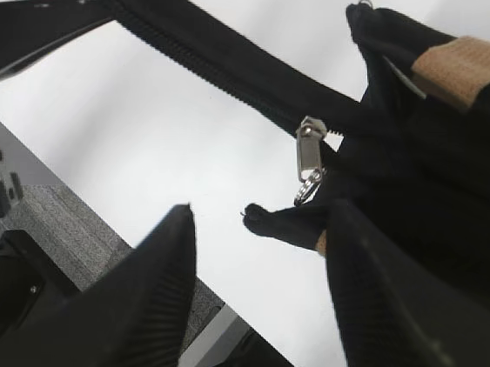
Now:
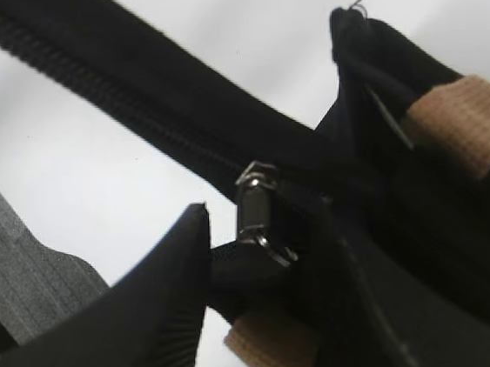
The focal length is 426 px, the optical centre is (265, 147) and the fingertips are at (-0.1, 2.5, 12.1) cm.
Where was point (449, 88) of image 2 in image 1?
[443, 47]
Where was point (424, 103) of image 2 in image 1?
[422, 59]
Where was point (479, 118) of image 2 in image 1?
[468, 65]
